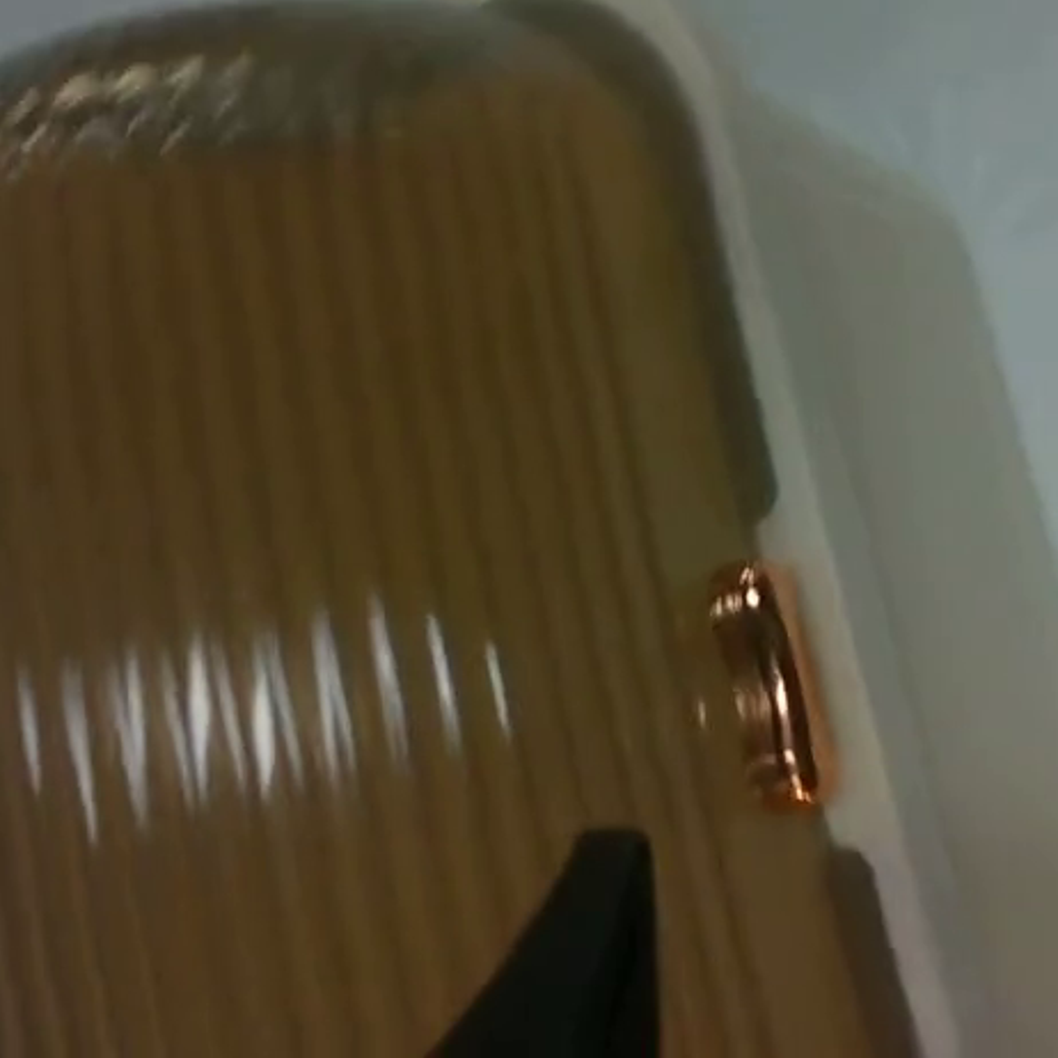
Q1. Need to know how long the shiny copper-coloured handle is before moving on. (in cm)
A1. Approximately 4.4 centimetres.

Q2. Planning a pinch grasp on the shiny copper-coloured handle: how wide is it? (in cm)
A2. I'd say 1.4 centimetres.

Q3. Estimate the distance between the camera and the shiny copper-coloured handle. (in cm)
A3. The camera is 25.1 centimetres from the shiny copper-coloured handle.

